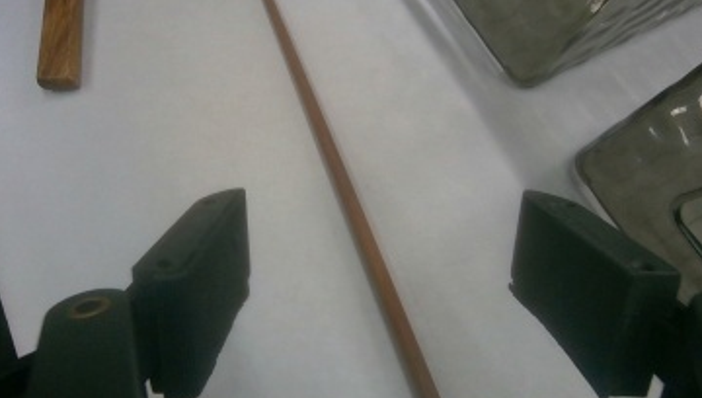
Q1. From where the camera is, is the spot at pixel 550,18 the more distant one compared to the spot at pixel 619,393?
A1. yes

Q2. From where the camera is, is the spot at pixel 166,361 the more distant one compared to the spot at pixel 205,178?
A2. no

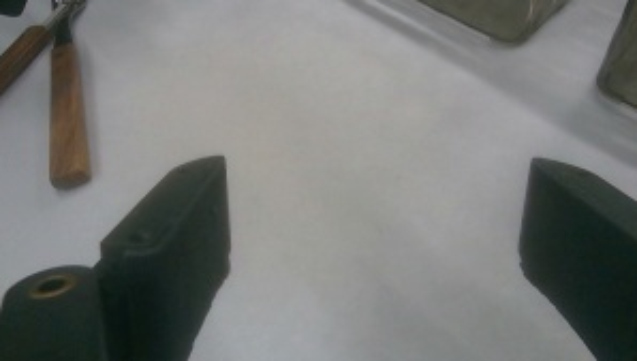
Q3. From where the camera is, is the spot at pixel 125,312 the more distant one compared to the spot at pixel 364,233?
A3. no

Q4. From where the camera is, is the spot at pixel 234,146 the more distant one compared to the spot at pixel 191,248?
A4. yes

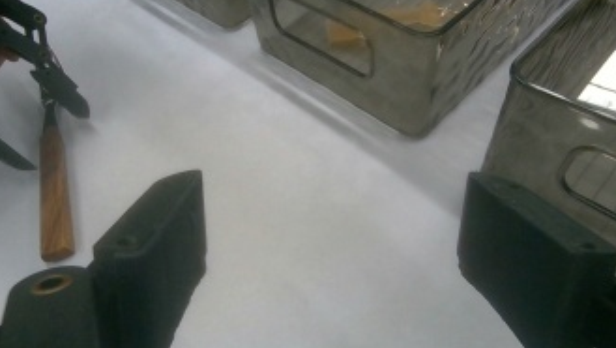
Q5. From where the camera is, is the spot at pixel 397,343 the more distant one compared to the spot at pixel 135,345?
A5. yes

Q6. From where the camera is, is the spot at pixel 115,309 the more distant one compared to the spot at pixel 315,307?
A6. no

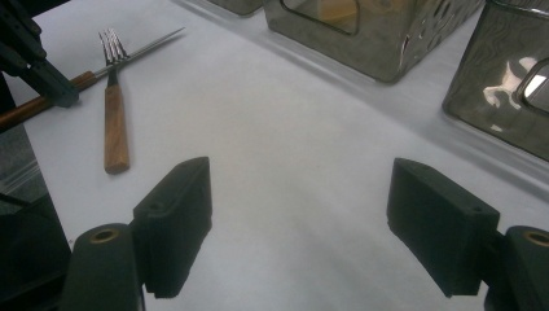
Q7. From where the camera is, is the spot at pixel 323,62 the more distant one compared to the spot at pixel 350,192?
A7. yes

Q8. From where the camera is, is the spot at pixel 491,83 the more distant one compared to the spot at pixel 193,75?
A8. no

